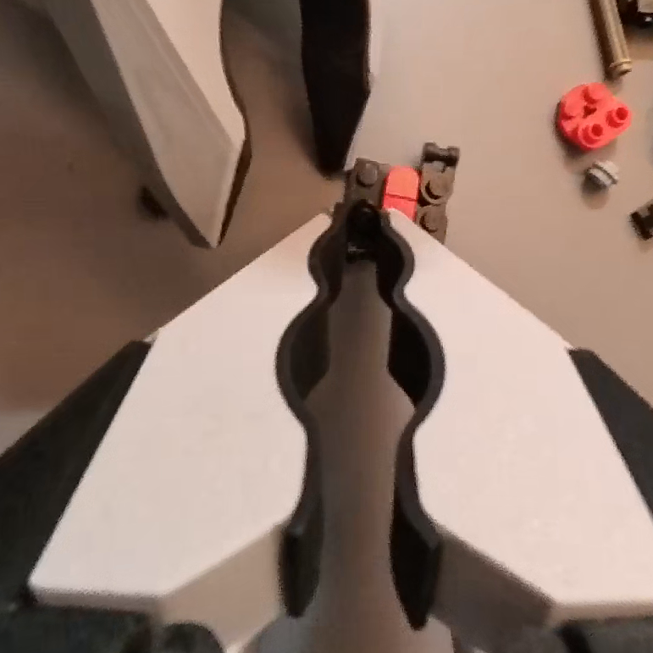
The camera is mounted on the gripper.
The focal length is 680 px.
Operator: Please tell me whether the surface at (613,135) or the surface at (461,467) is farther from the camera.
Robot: the surface at (613,135)
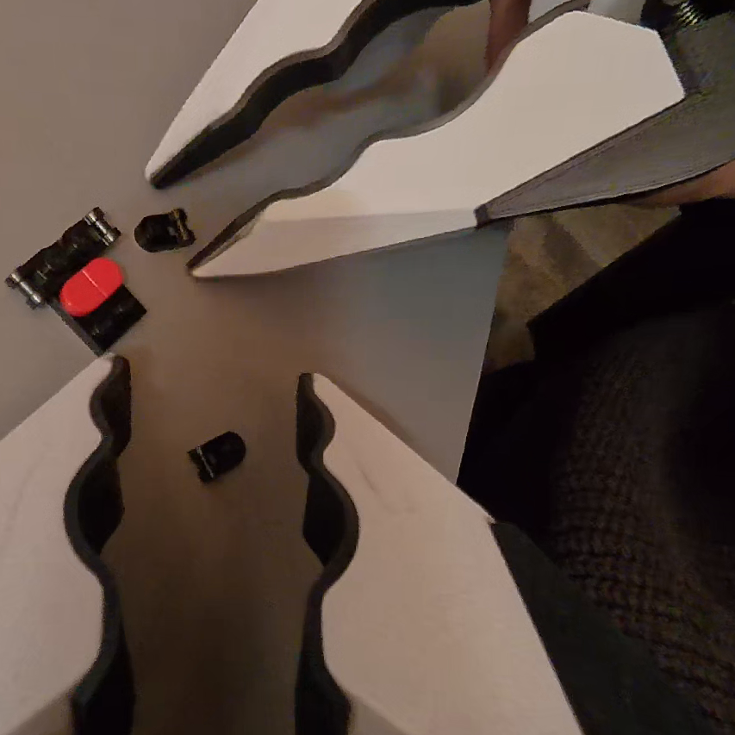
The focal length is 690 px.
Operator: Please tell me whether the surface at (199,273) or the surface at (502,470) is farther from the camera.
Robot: the surface at (502,470)
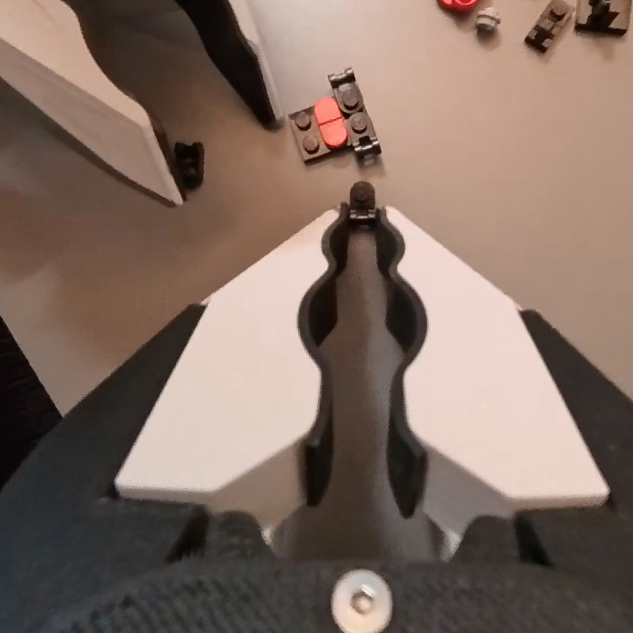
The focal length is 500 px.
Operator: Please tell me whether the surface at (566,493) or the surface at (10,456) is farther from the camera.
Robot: the surface at (10,456)
